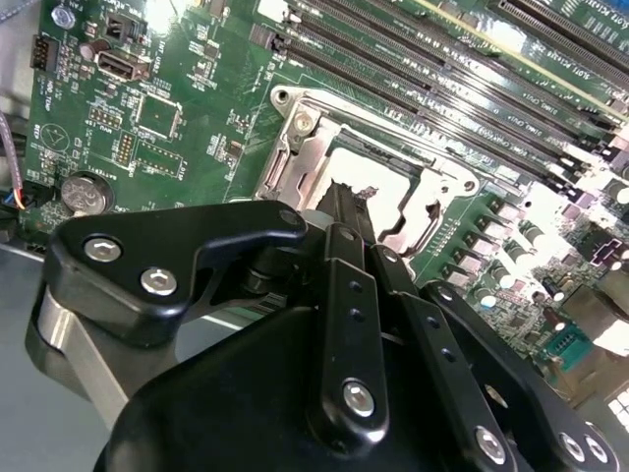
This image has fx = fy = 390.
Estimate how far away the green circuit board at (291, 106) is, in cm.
16.5
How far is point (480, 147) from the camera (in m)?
0.170
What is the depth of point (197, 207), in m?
0.097
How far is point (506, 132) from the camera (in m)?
0.166
